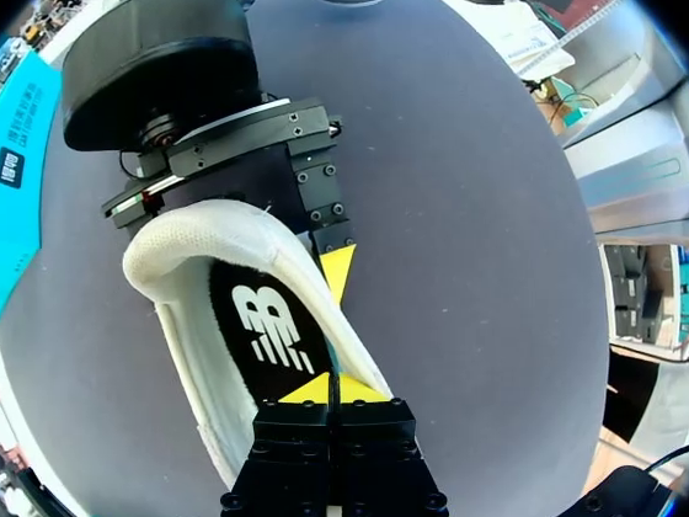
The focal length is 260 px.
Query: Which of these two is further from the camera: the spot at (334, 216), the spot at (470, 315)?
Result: spot at (470, 315)
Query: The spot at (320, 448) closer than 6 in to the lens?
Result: Yes.
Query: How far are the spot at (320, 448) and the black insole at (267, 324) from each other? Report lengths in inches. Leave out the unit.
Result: 3.2
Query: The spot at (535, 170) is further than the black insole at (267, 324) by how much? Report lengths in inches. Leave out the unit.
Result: 3.1
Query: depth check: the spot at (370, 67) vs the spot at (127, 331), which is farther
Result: spot at (370, 67)
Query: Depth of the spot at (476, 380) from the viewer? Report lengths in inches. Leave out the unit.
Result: 7.3
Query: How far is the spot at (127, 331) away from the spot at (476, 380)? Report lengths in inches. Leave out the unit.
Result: 11.9
